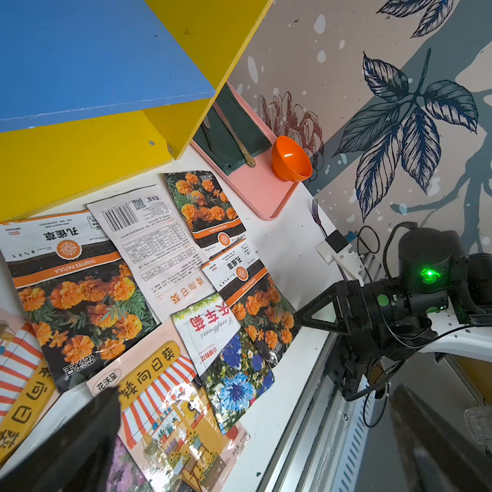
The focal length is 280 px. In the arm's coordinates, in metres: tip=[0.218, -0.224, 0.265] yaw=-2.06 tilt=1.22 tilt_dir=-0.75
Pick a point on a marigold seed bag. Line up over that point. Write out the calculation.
Marigold seed bag: at (260, 310)
Going straight down, the gripper lands at: (99, 443)
Error right in the picture: about 0.185 m
Error up in the picture: about 0.172 m
Picture right, in the arm's axes = (cos(yaw), sin(yaw)) = (cos(-2.06), sin(-2.06)) = (-0.470, -0.883)
Picture up, in the arm's axes = (-sin(yaw), cos(yaw)) = (0.883, -0.470)
Move = error right * picture right + error up * picture up = 0.185 * (-0.470, -0.883) + 0.172 * (0.883, -0.470) = (0.065, -0.244) m
Goal = tip + move = (0.218, -0.224) + (0.065, -0.244) = (0.283, -0.468) m
Length of the move = sqrt(0.065^2 + (-0.244)^2) = 0.253 m
Already lined up (within 0.02 m)? 0.253 >= 0.02, so no
